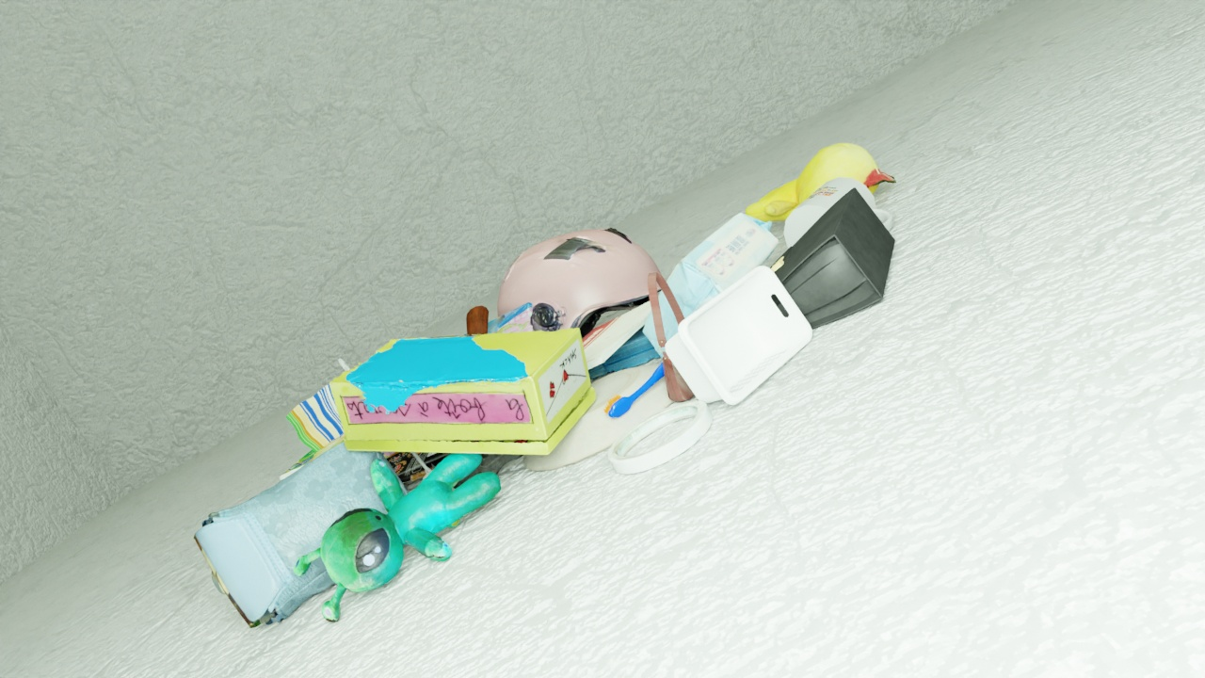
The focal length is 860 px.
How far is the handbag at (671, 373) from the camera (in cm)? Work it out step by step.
Edge pixels: (659, 273), (685, 401)
Physical span across the line of sight ≈ 11.9 cm
Span in the image = √((685 − 659)² + (401 − 273)²) = 131 px
Depth = focal length × physical span ÷ span in the image = 860 × 11.9 ÷ 131 = 78.1 cm
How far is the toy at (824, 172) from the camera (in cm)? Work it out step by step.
Edge pixels: (745, 213), (882, 171)
Physical span across the line of sight ≈ 19.8 cm
Span in the image = √((882 − 745)² + (213 − 171)²) = 143 px
Depth = focal length × physical span ÷ span in the image = 860 × 19.8 ÷ 143 = 119.1 cm
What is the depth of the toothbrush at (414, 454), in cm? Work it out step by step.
Edge pixels: (340, 357), (429, 472)
Physical span across the line of sight ≈ 15.1 cm
Span in the image = √((429 − 340)² + (472 − 357)²) = 145 px
Depth = focal length × physical span ÷ span in the image = 860 × 15.1 ÷ 145 = 89.6 cm
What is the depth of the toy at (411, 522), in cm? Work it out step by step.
Edge pixels: (458, 454), (331, 621)
Physical span across the line of sight ≈ 18.7 cm
Span in the image = √((458 − 331)² + (621 − 454)²) = 210 px
Depth = focal length × physical span ÷ span in the image = 860 × 18.7 ÷ 210 = 76.6 cm
